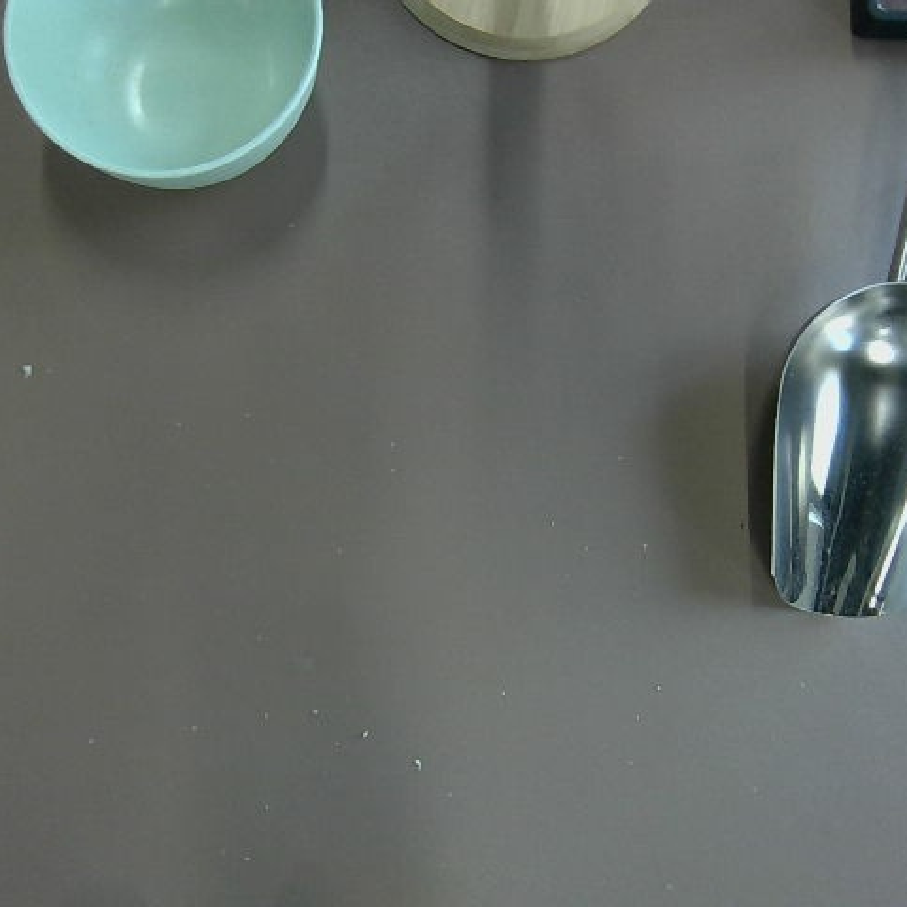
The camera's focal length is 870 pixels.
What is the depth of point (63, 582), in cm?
40.0
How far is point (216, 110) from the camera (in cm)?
41.0
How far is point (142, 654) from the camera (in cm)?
39.7
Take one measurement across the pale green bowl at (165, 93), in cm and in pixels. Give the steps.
Real size ≈ 12.2 cm
Edge pixels: (17, 94), (308, 94)
Apparent size = 308 - 17 = 291 px
